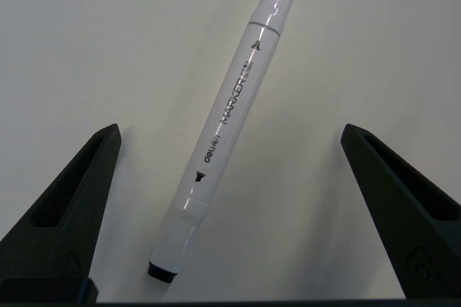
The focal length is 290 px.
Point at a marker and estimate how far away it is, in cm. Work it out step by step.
Location: (235, 97)
Opposite edges: (206, 120), (239, 133)
Apparent size = √((239 - 206)² + (133 - 120)²) = 35 px
Real size ≈ 1.5 cm
Distance from the camera = focal length · real size / apparent size = 290 · 1.5 / 35 = 12.4 cm
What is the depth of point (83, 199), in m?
0.08
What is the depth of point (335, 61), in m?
0.14
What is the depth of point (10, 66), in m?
0.15
